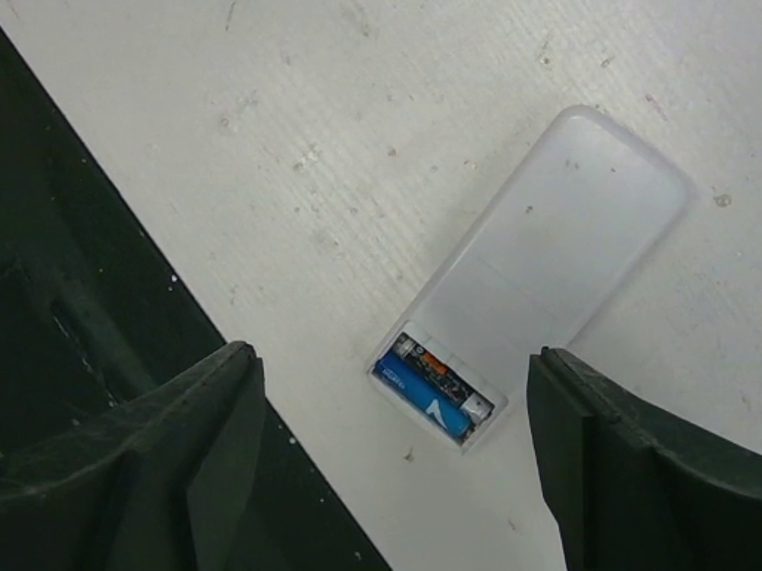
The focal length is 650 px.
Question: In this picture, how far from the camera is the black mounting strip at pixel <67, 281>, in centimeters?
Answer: About 29.0 centimeters.

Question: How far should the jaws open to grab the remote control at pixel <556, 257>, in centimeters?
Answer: About 5.3 centimeters.

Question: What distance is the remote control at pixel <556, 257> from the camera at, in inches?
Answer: About 8.9 inches.

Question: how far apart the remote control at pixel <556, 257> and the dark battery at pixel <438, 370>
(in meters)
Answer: About 0.062 meters.

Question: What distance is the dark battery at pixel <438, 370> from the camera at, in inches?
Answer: About 9.7 inches.

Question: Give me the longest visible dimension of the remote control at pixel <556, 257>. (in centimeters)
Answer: About 13.0 centimeters.

